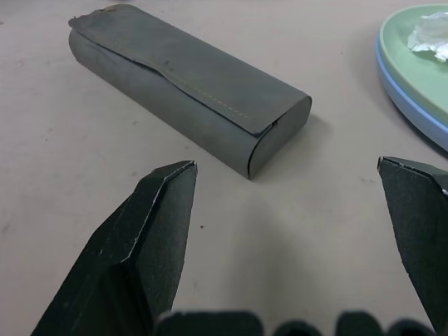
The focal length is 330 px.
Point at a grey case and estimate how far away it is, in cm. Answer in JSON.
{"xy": [238, 111], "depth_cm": 15.7}
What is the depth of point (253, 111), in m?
0.157
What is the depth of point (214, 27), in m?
0.263
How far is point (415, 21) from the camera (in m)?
0.245
